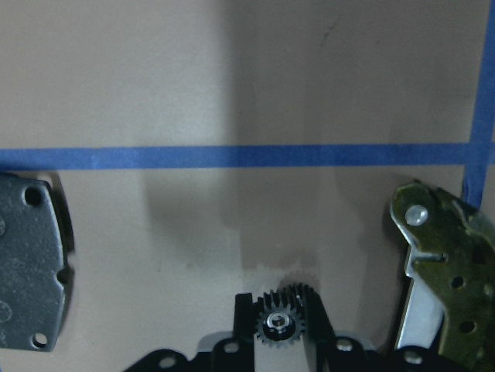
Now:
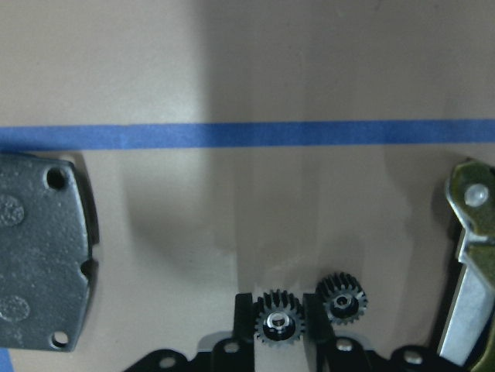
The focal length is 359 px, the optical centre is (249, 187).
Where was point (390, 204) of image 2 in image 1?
[343, 220]
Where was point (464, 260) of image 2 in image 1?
[411, 274]
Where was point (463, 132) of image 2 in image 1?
[409, 155]
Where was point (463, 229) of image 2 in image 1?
[409, 246]
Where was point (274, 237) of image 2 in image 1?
[235, 250]
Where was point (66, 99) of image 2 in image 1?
[43, 125]
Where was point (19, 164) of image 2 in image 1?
[0, 184]
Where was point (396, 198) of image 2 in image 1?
[348, 215]
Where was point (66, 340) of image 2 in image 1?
[45, 341]
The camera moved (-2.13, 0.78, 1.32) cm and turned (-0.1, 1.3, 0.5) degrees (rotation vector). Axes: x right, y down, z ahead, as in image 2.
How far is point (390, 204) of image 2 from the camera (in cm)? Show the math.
In image 1: (343, 220)
Lens distortion: small
Corrected for the turn = (343, 220) rotated by (0.1, -1.3, -0.5) degrees = (335, 218)
Disparity in x = 335 - 390 = -55 px
Pixels from centre = 335 - 249 = 86 px
Depth = (focal length * move right - pixels from centre * move ahead) / disparity = (359 * (-2.13) - 86 * 1.32) / (-55) = (-764.67 - 113.52) / (-55) = -878.19 / (-55) = 16.0 cm
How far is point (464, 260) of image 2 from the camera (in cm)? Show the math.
In image 1: (411, 274)
Lens distortion: small
Corrected for the turn = (411, 274) rotated by (0.1, -1.3, -0.5) degrees = (402, 271)
Disparity in x = 402 - 464 = -62 px
Pixels from centre = 402 - 249 = 153 px
Depth = (focal length * move right - pixels from centre * move ahead) / disparity = (359 * (-2.13) - 153 * 1.32) / (-62) = (-764.67 - 201.96) / (-62) = -966.63 / (-62) = 15.6 cm
